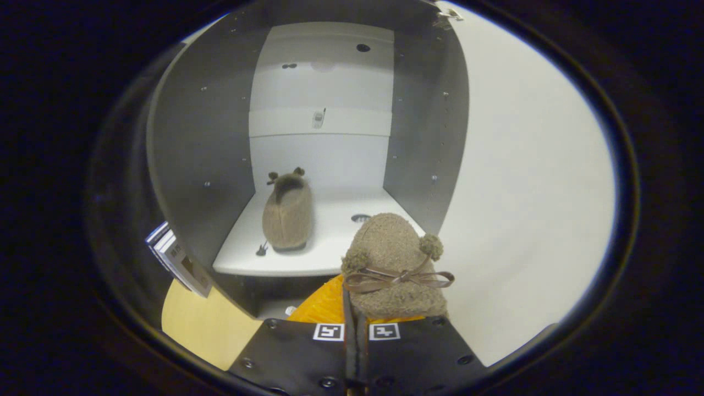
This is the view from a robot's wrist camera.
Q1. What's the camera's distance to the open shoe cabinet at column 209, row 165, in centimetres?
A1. roughly 18.7 cm

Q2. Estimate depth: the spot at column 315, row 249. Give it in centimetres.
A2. roughly 22.4 cm

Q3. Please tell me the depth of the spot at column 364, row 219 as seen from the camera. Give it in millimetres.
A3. roughly 309 mm

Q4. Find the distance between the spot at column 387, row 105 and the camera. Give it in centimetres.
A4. roughly 37.3 cm

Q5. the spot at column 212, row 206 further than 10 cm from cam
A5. yes

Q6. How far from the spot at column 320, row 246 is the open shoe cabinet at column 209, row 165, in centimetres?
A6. roughly 21.0 cm

